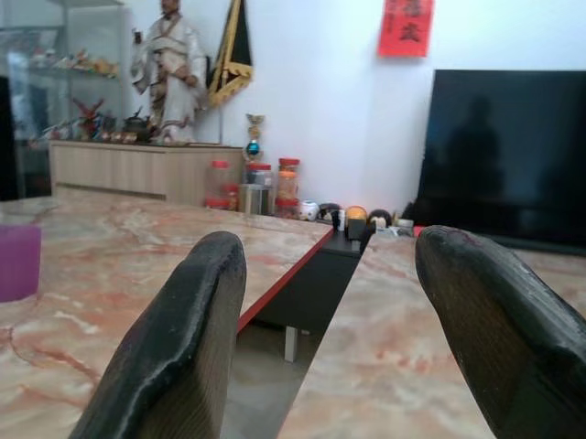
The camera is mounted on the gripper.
The point at (81,368) closer than 71 cm to the lens? Write 1 for yes and 0 for no. 1
What's the z-distance of the point at (77,329) from the camera in cm? 40 cm
Depth to the point at (80,313), please. I need it in cm. 43 cm
If you measured from the camera, how much farther would the point at (267,244) be than the point at (228,266) in cm? 69 cm
Find the distance between the point at (81,368) and the point at (267,244). I need it in cm. 46 cm
Determine whether the point at (124,208) is located at a distance greater than 40 cm from the camera. Write 1 for yes and 0 for no. 1
What's the depth of the point at (436,265) in this frame in cm? 9 cm
I need the actual distance from the point at (228,266) to the point at (80,313), not the on-screen one. I need it in cm. 44 cm
